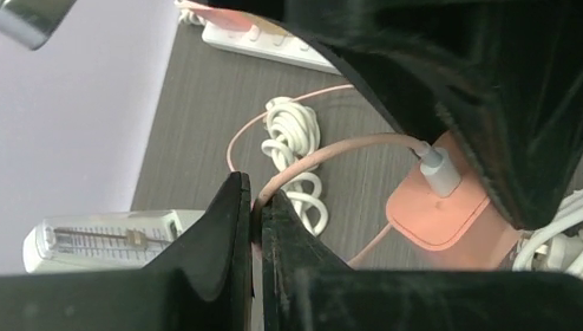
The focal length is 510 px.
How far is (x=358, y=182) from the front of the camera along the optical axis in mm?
476

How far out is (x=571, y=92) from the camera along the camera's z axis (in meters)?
0.13

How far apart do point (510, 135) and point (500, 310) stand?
10.1cm

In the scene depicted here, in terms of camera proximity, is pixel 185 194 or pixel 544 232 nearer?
pixel 544 232

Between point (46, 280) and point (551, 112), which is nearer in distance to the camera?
point (46, 280)

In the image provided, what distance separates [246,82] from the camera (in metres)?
0.61

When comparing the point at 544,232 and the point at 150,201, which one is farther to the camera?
the point at 150,201

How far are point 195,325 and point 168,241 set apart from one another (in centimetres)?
49.3

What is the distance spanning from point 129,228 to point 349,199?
0.697 ft

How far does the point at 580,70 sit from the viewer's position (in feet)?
0.41

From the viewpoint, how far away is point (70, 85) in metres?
0.66

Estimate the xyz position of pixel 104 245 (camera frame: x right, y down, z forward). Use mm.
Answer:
(-170, 72, 461)

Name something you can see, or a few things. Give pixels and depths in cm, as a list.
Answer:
- pale grey pyramid metronome (100, 242): 46.0 cm

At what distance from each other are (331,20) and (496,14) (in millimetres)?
38

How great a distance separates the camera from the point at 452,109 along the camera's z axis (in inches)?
4.87

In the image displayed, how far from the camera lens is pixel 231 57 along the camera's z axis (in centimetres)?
64.3

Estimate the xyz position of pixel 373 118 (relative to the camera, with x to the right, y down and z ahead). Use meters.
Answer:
(0.076, -0.044, 0.481)

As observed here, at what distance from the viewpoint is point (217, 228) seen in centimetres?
10.3
